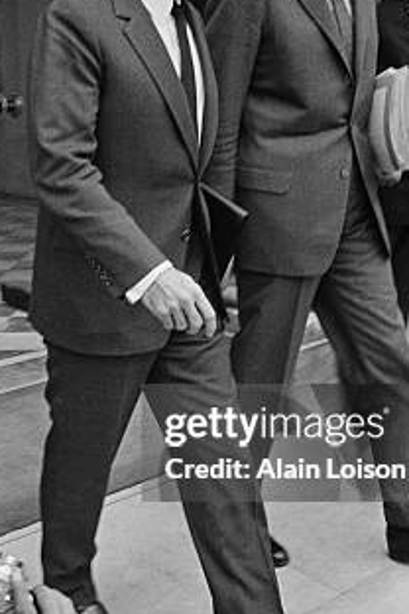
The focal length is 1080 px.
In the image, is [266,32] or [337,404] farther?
[337,404]

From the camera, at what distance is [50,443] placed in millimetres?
2544

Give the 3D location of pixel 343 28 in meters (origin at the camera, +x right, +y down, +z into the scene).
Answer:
(0.36, -0.72, 2.74)

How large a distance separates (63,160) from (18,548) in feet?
4.83

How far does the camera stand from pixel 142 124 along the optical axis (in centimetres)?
226

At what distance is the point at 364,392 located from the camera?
9.95 feet

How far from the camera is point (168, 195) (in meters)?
2.35

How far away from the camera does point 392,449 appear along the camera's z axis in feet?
9.88

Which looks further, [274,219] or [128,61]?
[274,219]

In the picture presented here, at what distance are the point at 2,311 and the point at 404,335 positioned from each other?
2.89m

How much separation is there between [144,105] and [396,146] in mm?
856

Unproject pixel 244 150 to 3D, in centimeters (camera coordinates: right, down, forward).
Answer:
(10, -40, 276)

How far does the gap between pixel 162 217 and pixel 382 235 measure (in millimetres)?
852

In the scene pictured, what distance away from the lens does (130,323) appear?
2363mm

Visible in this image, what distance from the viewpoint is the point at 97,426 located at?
2.48 meters

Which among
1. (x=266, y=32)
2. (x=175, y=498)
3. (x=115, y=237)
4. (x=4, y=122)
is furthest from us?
(x=4, y=122)

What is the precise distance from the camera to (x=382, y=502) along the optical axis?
10.8ft

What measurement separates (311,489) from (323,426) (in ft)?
1.02

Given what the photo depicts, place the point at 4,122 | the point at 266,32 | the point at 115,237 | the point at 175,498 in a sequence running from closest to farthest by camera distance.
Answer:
the point at 115,237, the point at 266,32, the point at 175,498, the point at 4,122

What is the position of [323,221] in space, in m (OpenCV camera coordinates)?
(0.31, -0.22, 2.80)

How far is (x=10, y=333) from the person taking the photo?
16.4 ft

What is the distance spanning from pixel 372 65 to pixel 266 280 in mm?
639

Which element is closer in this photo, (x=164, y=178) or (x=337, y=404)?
(x=164, y=178)
